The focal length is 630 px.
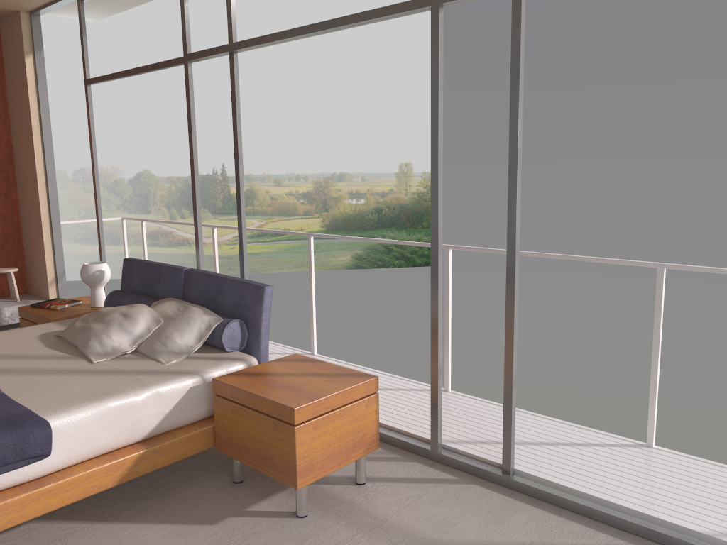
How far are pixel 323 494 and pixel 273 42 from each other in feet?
8.75

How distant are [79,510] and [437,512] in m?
1.71

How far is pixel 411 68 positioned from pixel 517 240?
21.7 meters

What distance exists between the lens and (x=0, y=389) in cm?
305

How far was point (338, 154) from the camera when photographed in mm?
23493

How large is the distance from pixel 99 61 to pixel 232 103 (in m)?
20.4

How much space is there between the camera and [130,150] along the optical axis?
22.5m

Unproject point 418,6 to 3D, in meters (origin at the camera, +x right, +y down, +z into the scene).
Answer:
(0.27, -1.32, 3.13)

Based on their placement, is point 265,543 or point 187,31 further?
point 187,31

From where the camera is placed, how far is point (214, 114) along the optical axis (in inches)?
892

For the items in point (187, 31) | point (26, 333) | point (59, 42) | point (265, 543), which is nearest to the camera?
point (265, 543)

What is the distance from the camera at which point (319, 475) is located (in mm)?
2916

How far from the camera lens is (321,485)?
10.6 ft

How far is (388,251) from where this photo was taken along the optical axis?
80.0 feet

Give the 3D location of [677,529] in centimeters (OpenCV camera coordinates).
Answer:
(134, 110, 269)

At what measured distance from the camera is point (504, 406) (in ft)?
10.3

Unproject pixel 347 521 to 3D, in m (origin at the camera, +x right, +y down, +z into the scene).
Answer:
(-0.07, 1.14, 2.89)

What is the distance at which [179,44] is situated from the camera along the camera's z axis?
22.1m

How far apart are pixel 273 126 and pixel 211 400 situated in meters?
20.8

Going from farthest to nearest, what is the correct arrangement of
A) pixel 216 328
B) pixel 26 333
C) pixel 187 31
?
pixel 187 31, pixel 26 333, pixel 216 328

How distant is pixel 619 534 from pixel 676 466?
66 centimetres

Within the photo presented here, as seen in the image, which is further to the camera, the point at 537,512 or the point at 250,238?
the point at 250,238

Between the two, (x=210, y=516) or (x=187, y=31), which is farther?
(x=187, y=31)
